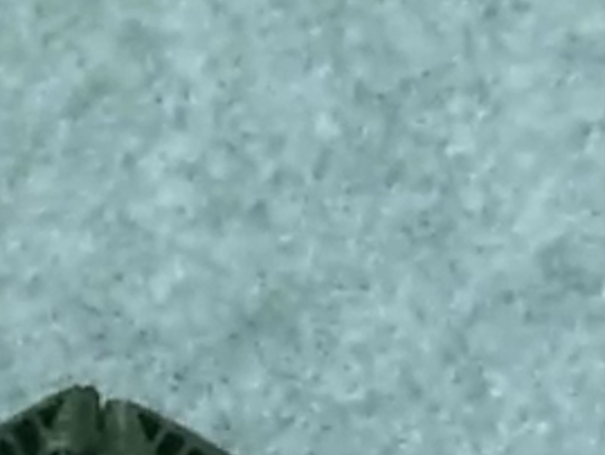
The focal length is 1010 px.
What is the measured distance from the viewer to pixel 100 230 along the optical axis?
0.126 m

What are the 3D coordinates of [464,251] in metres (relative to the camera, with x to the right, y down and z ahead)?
(0.022, 0.003, 0.144)

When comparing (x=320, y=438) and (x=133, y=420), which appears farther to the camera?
(x=320, y=438)

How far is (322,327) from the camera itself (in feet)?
0.445

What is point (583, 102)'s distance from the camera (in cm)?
15.2

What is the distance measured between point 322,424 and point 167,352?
0.023 meters

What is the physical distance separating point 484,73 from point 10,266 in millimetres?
71

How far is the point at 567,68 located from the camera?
15.1 cm

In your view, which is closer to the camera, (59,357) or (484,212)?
(59,357)

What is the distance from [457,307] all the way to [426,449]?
20mm

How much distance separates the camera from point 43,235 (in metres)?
0.123

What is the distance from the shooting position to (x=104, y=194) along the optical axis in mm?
126

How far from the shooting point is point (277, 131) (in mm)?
135

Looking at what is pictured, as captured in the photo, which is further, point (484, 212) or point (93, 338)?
point (484, 212)

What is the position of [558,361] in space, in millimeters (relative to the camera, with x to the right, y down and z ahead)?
(36, 19, 148)

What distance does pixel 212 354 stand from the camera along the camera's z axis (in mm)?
130

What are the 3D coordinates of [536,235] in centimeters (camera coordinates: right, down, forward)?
(3.3, 0.1, 14.8)

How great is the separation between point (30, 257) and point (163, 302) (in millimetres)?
18

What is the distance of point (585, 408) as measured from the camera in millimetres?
149

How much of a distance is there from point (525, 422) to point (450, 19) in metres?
0.057

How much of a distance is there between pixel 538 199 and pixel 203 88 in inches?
2.00
